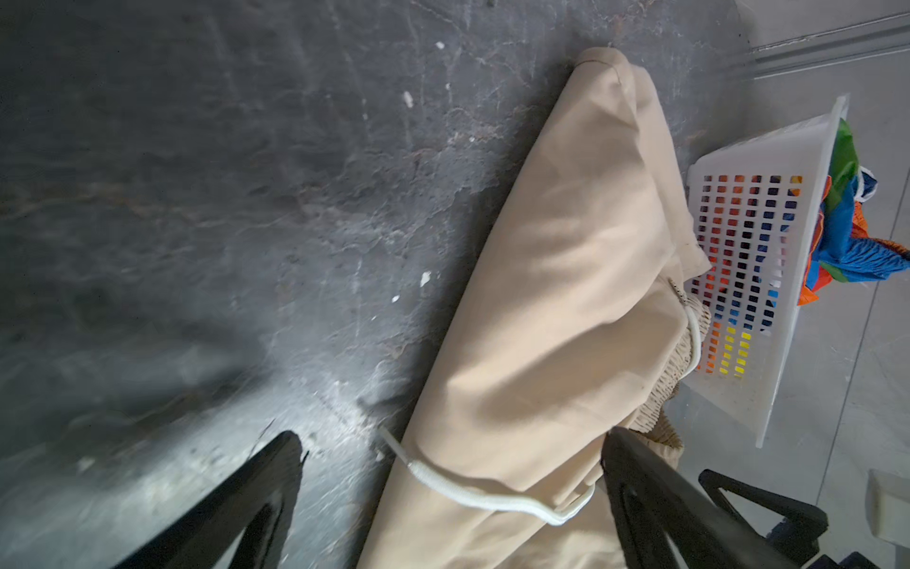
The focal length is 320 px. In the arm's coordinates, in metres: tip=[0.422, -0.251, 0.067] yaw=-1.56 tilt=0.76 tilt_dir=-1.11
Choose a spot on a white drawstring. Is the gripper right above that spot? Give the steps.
White drawstring: pixel (469, 496)
Spot straight below the gripper: (368, 384)
Error right in the image ≈ 0.028 m
Error up in the image ≈ -0.042 m
Image right, in the arm's axes = (cos(yaw), sin(yaw)) = (cos(-1.56), sin(-1.56)) = (0.011, -1.000)
Image up, in the arm's axes = (-sin(yaw), cos(yaw)) = (1.000, 0.011)
Move = error right × image right + error up × image up = 0.028 × (0.011, -1.000) + (-0.042) × (1.000, 0.011) = (-0.042, -0.028) m
Target = tip + move = (0.422, -0.251) + (-0.042, -0.028) = (0.380, -0.279) m
Length of the move = √((-0.042)² + (-0.028)²) = 0.050 m
Lined up (within 0.02 m)? 0.050 ≥ 0.02, so no
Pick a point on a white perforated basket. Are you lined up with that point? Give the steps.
White perforated basket: pixel (756, 184)
Spot straight below the gripper: (368, 384)
Error right in the image ≈ 0.373 m
Error up in the image ≈ 0.095 m
Image right, in the arm's axes = (cos(yaw), sin(yaw)) = (cos(-1.56), sin(-1.56)) = (0.011, -1.000)
Image up, in the arm's axes = (-sin(yaw), cos(yaw)) = (1.000, 0.011)
Move = error right × image right + error up × image up = 0.373 × (0.011, -1.000) + 0.095 × (1.000, 0.011) = (0.099, -0.372) m
Target = tip + move = (0.422, -0.251) + (0.099, -0.372) = (0.521, -0.623) m
Length of the move = √(0.099² + (-0.372)²) = 0.385 m
Lined up (within 0.02 m)? 0.385 ≥ 0.02, so no
